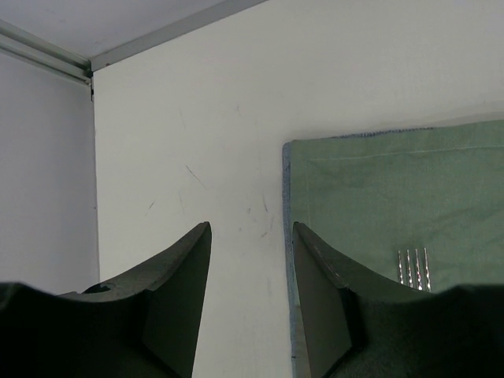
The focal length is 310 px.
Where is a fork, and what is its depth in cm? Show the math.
Location: (412, 269)
Endpoints: (399, 272), (428, 269)
Span in pixels = √((428 − 399)² + (272 − 269)²) = 29 px
Real span ≈ 2.3 cm
Depth = focal length × real span ÷ span in pixels = 310 × 2.3 ÷ 29 = 24.6 cm
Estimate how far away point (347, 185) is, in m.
0.283
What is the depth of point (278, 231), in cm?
31.9
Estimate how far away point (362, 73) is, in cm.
28.9
